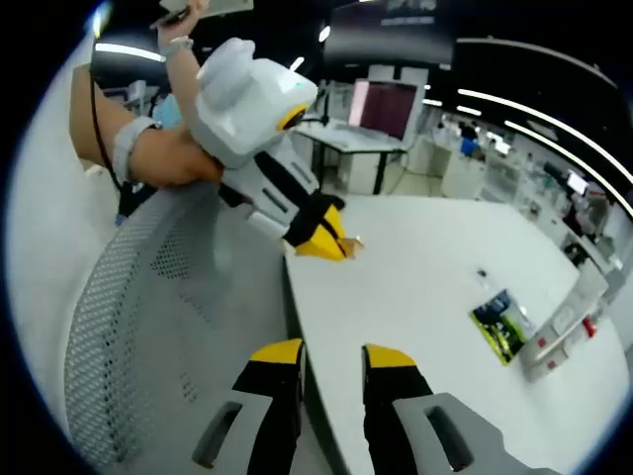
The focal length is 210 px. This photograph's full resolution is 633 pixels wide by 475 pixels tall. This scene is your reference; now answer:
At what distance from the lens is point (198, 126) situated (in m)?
0.097

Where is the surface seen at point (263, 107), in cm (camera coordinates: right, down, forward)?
(-3.9, -8.1, 9.8)

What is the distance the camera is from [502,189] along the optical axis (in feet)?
4.501

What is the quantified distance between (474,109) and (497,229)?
5.234m

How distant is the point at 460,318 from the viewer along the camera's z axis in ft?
0.875

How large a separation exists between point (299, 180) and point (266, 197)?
1.67 inches

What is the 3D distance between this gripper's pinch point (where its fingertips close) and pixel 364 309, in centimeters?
15.4

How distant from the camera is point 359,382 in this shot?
0.632 ft

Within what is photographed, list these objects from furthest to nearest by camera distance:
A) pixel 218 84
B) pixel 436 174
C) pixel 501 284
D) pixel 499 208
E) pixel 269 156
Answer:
pixel 436 174, pixel 499 208, pixel 501 284, pixel 269 156, pixel 218 84

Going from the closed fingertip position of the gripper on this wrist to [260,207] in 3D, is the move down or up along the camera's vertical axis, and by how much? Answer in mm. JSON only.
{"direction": "up", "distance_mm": 84}

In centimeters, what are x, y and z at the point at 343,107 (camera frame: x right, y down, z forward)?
(26.1, -265.0, 332.7)

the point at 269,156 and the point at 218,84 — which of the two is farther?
the point at 269,156

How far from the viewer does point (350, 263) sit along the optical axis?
0.345 m

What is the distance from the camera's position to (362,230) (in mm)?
430

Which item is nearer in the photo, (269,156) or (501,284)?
(269,156)

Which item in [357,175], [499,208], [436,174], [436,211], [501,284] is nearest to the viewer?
[501,284]

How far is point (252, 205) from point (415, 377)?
0.469 ft

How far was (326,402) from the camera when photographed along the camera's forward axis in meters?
0.172

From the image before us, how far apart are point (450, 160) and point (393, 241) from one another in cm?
277.5

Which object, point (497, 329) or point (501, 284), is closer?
point (497, 329)

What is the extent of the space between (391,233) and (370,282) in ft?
0.528

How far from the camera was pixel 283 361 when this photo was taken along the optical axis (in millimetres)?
80

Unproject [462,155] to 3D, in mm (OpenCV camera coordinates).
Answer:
(1734, -1197, 2154)

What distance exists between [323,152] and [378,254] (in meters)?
1.451

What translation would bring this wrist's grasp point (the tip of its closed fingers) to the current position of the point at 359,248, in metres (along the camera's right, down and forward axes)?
(0.017, -0.054, 0.070)

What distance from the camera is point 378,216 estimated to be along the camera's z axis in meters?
0.486

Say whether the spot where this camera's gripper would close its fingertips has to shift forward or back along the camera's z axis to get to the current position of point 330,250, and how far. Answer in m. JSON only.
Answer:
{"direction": "forward", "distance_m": 0.057}
